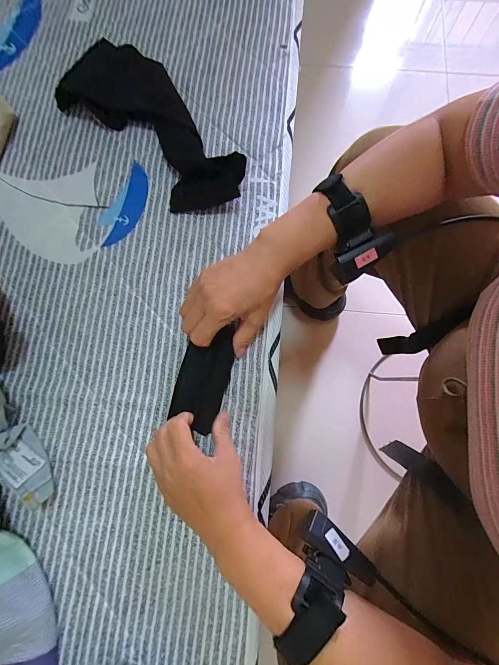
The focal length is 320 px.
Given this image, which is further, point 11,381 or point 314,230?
point 11,381

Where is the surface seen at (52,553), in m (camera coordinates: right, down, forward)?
(-0.195, 0.218, 0.319)

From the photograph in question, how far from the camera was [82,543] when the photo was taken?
320 millimetres

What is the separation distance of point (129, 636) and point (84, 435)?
19.1cm

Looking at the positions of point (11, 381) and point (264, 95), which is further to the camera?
point (264, 95)

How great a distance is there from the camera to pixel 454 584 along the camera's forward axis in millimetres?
314

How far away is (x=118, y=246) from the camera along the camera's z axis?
38.0cm

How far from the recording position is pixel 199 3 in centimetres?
45.4

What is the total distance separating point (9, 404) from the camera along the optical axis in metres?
0.346

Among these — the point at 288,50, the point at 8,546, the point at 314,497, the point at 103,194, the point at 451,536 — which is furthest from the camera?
the point at 314,497

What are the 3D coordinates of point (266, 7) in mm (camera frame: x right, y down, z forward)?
(25, -466, 447)

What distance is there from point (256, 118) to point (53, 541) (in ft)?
1.761

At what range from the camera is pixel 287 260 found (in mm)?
312

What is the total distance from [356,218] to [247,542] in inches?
12.20

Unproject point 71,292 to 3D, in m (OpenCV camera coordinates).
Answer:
(-0.208, -0.048, 0.372)

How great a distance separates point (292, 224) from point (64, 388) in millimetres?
301

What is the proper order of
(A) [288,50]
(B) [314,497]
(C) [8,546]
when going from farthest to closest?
(B) [314,497]
(A) [288,50]
(C) [8,546]

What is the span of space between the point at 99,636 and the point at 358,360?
69.1cm

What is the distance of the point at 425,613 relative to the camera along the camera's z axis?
0.975 ft

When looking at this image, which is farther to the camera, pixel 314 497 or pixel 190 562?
pixel 314 497

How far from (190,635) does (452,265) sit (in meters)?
0.476

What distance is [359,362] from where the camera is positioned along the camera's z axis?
0.809 meters

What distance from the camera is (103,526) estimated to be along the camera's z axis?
12.73 inches
